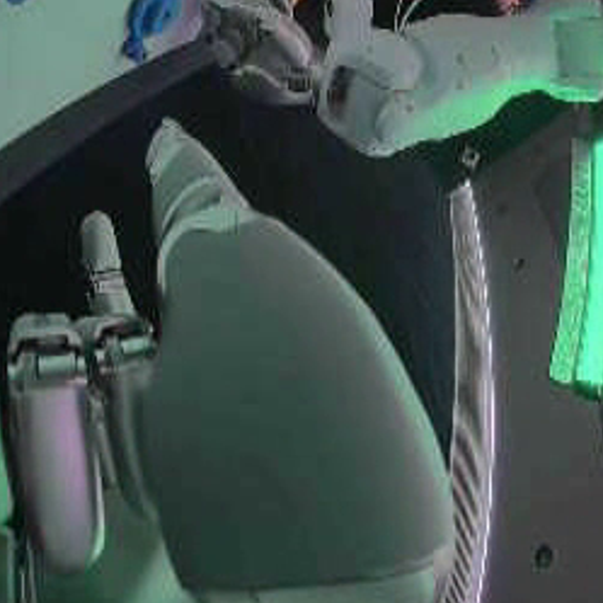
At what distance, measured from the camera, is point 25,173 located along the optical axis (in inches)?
9.24

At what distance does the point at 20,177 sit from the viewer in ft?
0.756

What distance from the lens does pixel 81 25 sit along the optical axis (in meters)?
0.162

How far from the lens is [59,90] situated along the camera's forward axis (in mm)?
192

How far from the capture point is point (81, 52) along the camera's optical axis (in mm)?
186

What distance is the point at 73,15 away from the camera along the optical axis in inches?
5.81

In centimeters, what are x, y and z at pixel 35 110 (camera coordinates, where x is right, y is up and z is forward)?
(-20.3, 12.6, 17.9)

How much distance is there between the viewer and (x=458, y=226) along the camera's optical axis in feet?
7.876

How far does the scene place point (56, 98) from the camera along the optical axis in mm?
197

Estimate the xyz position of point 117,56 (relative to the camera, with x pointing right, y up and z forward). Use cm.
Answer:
(-16.4, 19.2, 24.0)

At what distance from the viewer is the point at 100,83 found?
0.810 ft
